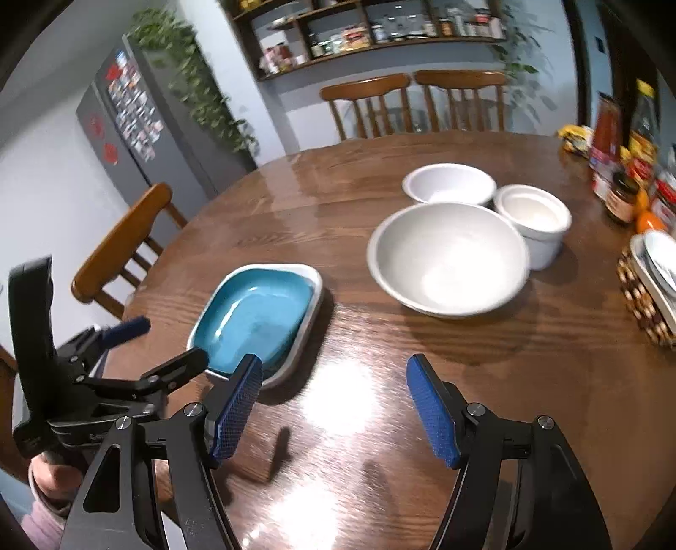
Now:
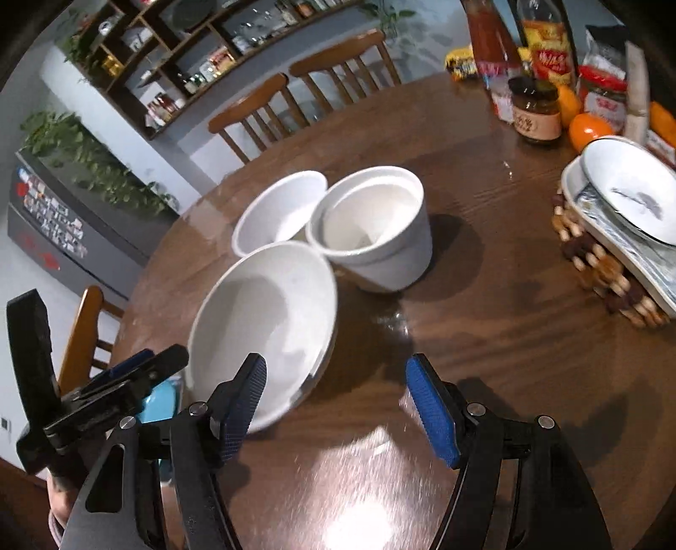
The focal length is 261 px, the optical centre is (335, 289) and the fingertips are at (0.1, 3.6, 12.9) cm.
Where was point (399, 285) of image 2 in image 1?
[534, 264]
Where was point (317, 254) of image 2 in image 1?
[506, 221]
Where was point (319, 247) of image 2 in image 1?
[509, 216]
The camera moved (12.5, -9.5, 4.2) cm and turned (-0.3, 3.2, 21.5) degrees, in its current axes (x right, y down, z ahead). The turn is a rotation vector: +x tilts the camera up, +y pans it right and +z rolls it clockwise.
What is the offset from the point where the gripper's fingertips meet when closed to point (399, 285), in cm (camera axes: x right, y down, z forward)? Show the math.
Same point in image 1: (534, 264)
Lens distortion: too large to triangulate
Depth by eye ≈ 18.1 cm
Right of the camera ≈ 4.6 cm
Down from the camera ≈ -0.3 cm
Offset = (right, down, depth) - fingertips = (4.6, -0.3, 18.1) - (0.1, 3.6, 12.9) = (4.5, -3.9, 5.2) cm
Between the fingers? no
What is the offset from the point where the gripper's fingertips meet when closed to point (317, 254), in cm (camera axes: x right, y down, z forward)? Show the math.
Same point in image 1: (506, 221)
Lens distortion: too large to triangulate
Depth by eye ≈ 16.8 cm
Right of the camera = (x - centre x) * depth / focal length = (317 - 335) * 16.8 / 261 = -1.2 cm
Down from the camera = (y - centre y) * depth / focal length = (254 - 289) * 16.8 / 261 = -2.3 cm
Offset = (right, down, depth) - fingertips = (-1.2, -2.3, 16.8) - (0.1, 3.6, 12.9) = (-1.3, -5.9, 3.9) cm
Between the fingers? no
